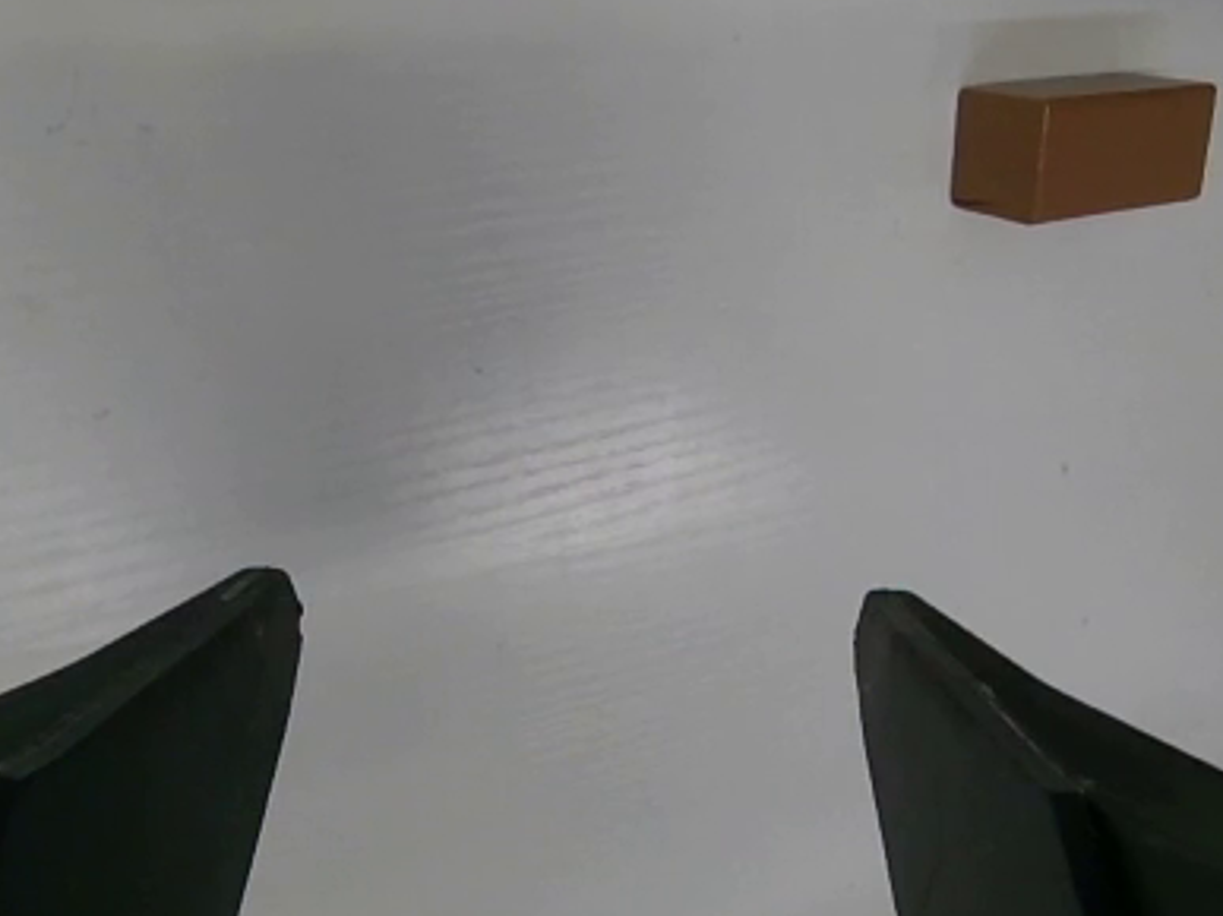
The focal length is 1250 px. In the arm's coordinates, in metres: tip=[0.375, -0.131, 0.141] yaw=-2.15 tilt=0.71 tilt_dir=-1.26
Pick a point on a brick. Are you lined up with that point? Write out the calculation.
Brick: at (1072, 146)
Spot straight below the gripper: (298, 356)
Offset right in the picture ≈ 0.179 m
Offset up in the picture ≈ 0.037 m
Picture right, in the arm's axes = (cos(yaw), sin(yaw)) = (cos(-2.15), sin(-2.15)) = (-0.547, -0.837)
Picture up, in the arm's axes = (-sin(yaw), cos(yaw)) = (0.837, -0.547)
Move = offset right × picture right + offset up × picture up = 0.179 × (-0.547, -0.837) + 0.037 × (0.837, -0.547) = (-0.067, -0.170) m
New position = tip + move = (0.375, -0.131) + (-0.067, -0.170) = (0.308, -0.301) m
Distance to move = √((-0.067)² + (-0.170)²) = 0.183 m
Lined up (within 0.02 m)? 0.183 ≥ 0.02, so no
